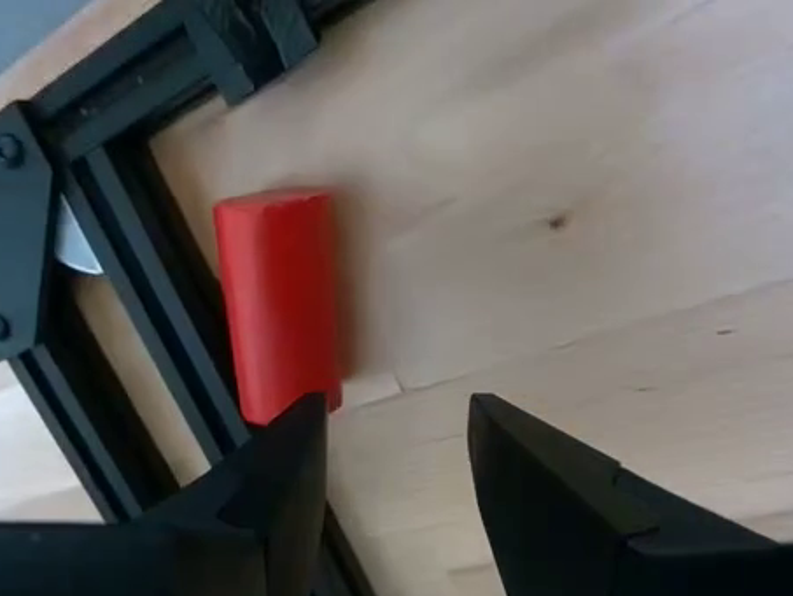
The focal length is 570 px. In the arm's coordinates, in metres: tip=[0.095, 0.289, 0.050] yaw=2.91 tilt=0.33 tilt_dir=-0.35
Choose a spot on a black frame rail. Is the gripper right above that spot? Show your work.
Black frame rail: pixel (123, 263)
Spot straight below the gripper: (430, 331)
Error right in the picture ~ -0.083 m
Error up in the picture ~ 0.018 m
Picture right, in the arm's axes = (cos(yaw), sin(yaw)) = (cos(2.91), sin(2.91)) = (-0.973, 0.230)
Picture up, in the arm's axes = (-sin(yaw), cos(yaw)) = (-0.230, -0.973)
Move = error right * picture right + error up * picture up = -0.083 * (-0.973, 0.230) + 0.018 * (-0.230, -0.973) = (0.077, -0.037) m
Target = tip + move = (0.095, 0.289) + (0.077, -0.037) = (0.172, 0.252) m
Length of the move = sqrt(0.077**2 + (-0.037)**2) = 0.085 m
Lined up (within 0.02 m)? 0.085 >= 0.02, so no
